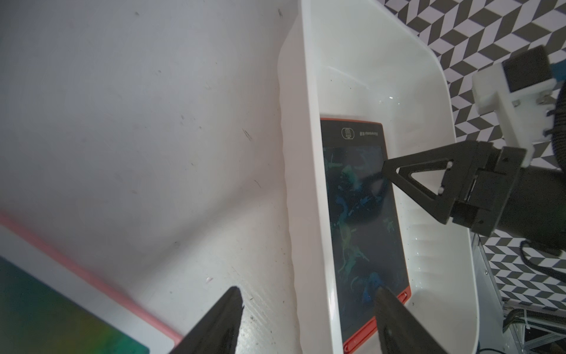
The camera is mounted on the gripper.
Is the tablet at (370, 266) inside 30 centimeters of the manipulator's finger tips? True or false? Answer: True.
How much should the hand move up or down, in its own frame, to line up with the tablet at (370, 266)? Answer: 7.6 centimeters down.
